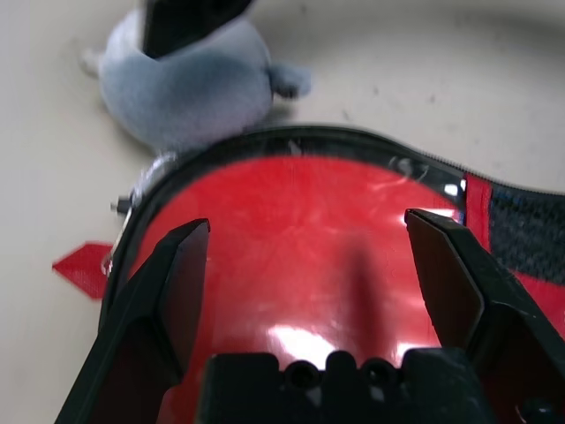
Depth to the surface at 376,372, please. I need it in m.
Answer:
0.067 m.
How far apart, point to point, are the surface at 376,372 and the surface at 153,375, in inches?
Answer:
2.0 in.
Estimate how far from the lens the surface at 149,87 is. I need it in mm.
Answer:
167 mm.
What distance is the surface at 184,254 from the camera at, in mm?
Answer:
100 mm.
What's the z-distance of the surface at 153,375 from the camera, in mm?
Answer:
82 mm.
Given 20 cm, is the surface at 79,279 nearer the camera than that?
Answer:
Yes.
